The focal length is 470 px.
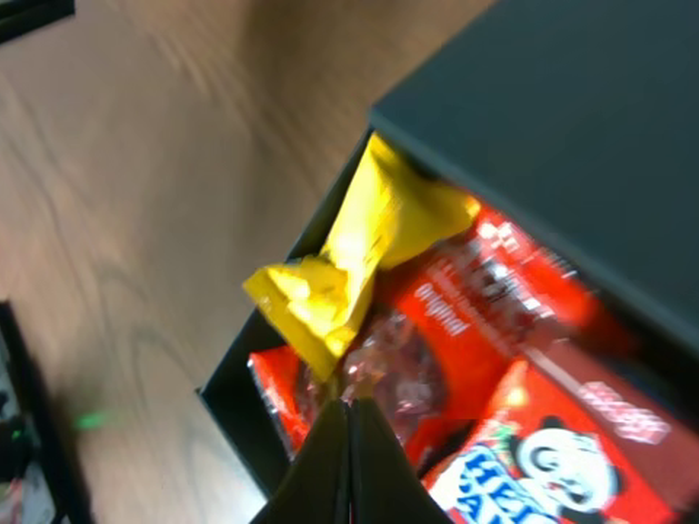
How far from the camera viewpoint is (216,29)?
1.381 ft

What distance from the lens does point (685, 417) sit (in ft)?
0.505

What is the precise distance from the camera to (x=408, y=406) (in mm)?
210

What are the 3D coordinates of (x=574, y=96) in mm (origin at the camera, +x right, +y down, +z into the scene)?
(93, -69, 196)

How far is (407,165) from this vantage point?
22.5 cm

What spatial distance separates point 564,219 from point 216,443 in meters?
0.310

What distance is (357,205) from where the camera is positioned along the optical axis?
0.223 m

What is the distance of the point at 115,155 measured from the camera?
1.612ft

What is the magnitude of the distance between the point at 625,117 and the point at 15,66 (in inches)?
31.20

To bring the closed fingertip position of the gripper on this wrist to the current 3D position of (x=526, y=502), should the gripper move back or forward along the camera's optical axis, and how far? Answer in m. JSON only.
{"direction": "forward", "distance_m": 0.073}

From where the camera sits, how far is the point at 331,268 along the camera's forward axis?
231 mm

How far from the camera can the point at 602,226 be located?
0.556 feet

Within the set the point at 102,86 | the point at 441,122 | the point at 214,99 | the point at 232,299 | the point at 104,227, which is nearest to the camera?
the point at 441,122

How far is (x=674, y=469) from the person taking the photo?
0.149 metres

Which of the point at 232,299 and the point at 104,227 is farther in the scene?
the point at 104,227

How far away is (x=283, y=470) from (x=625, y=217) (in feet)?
0.650

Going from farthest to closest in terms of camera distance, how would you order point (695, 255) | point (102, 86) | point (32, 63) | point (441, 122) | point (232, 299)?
point (32, 63) > point (102, 86) > point (232, 299) > point (441, 122) > point (695, 255)

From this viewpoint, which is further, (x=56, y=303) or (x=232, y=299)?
(x=56, y=303)

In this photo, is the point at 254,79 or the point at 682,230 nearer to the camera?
the point at 682,230

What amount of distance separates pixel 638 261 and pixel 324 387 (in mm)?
149

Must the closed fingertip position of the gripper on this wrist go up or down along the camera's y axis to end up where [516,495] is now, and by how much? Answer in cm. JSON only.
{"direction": "down", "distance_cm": 5.0}

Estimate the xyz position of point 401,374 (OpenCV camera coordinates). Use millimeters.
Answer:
(23, 51, 216)

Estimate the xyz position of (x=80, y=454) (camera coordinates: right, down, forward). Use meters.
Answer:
(-0.272, 0.195, 0.472)

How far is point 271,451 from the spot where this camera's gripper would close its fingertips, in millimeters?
176

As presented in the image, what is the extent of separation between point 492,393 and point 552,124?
11.5 cm

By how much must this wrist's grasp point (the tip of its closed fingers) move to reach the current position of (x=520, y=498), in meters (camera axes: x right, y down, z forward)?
(0.063, 0.050, 0.074)

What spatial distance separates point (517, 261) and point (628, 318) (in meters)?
0.051
